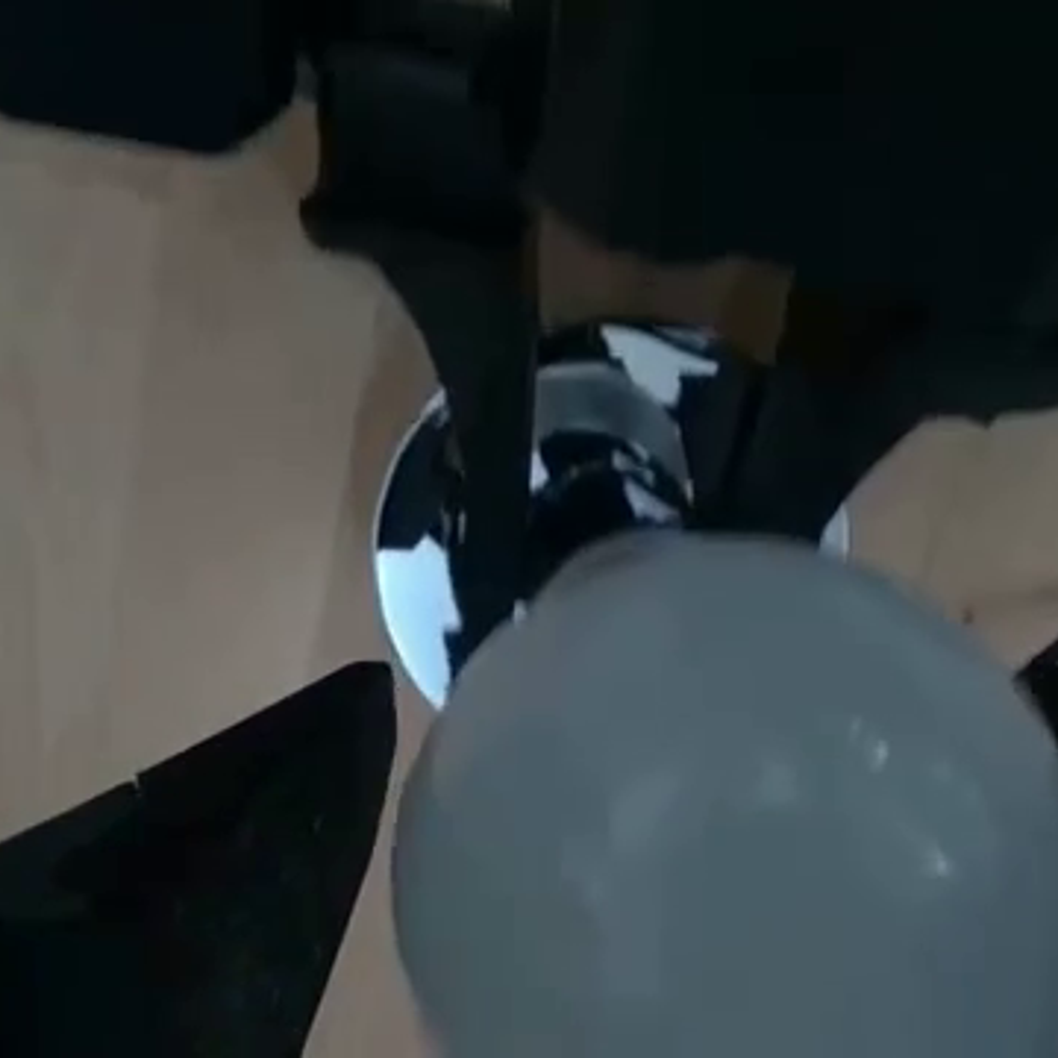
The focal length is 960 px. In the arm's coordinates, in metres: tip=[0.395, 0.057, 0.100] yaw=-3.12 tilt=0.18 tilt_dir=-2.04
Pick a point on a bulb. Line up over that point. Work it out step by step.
Bulb: at (742, 794)
Where the gripper would land: (706, 696)
Offset right in the picture: about -0.004 m
Offset up in the picture: about 0.006 m, ignoring height (the point only appears below the landing spot because of the viewpoint)
Picture right, in the arm's axes = (cos(yaw), sin(yaw)) = (cos(-3.12), sin(-3.12)) = (-1.000, -0.022)
Picture up, in the arm's axes = (-sin(yaw), cos(yaw)) = (0.022, -1.000)
Move = offset right * picture right + offset up * picture up = -0.004 * (-1.000, -0.022) + 0.006 * (0.022, -1.000) = (0.004, -0.006) m
Target = tip + move = (0.395, 0.057) + (0.004, -0.006) = (0.399, 0.051) m
Distance to move = sqrt(0.004^2 + (-0.006)^2) = 0.007 m
Lined up already (within 0.02 m)? 0.007 < 0.02, so yes
